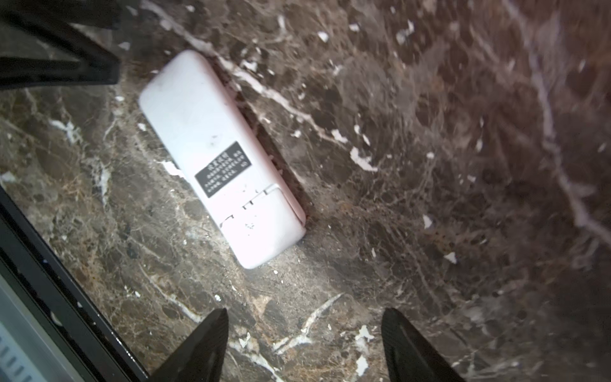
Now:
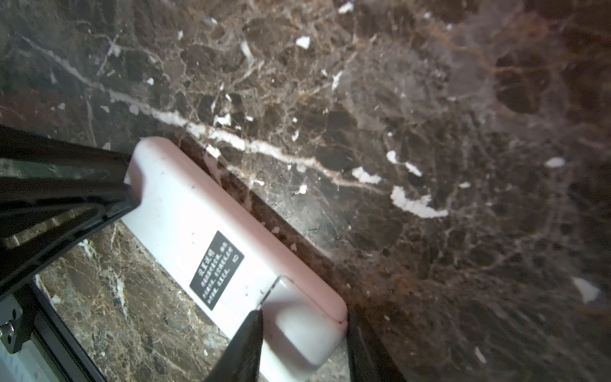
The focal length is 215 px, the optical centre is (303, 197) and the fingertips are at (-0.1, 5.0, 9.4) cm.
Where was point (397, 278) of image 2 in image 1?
[341, 203]
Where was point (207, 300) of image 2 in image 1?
[207, 189]
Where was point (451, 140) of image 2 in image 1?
[389, 129]
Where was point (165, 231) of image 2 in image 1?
[188, 128]
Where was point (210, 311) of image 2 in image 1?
[207, 199]
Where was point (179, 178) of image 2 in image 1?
[215, 92]
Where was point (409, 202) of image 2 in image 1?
[359, 159]
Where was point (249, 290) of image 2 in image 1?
[247, 188]
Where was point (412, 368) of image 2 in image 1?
[336, 258]
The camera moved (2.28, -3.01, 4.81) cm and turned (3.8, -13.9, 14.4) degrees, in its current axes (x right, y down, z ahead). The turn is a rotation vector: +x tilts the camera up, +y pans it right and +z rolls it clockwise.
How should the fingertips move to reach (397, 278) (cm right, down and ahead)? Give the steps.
In image 1: (341, 203)
Lens distortion: small
With the camera's turn undone = (341, 203) rotated by (-3.8, 13.9, -14.4) degrees = (400, 201)
Disparity in y = 201 - 278 = -77 px
Pixels from centre = 201 - 197 = 4 px
Depth = (focal length * move down - pixels from centre * move ahead) / disparity = (215 * (-3.01) - 4 * 4.81) / (-77) = (-647.15 - 19.24) / (-77) = -666.39 / (-77) = 8.7 cm
Right of the camera ≈ 3.8 cm
Down from the camera ≈ 3.0 cm
From the fingertips = (right, down, depth) - fingertips = (3.8, 3.0, 8.7) - (-0.1, 5.0, 9.4) = (3.9, -2.0, -0.7) cm
Is that point where the fingertips would close? no
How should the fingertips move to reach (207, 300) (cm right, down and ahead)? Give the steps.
In image 1: (207, 189)
Lens distortion: small, but non-square pixels can throw off triangulation
Estimated depth ≈ 10.4 cm
Right of the camera ≈ -4.7 cm
Down from the camera ≈ 4.6 cm
From the fingertips = (right, down, depth) - fingertips = (-4.7, 4.6, 10.4) - (-0.1, 5.0, 9.4) = (-4.6, -0.4, 1.0) cm
Is that point where the fingertips would close? maybe
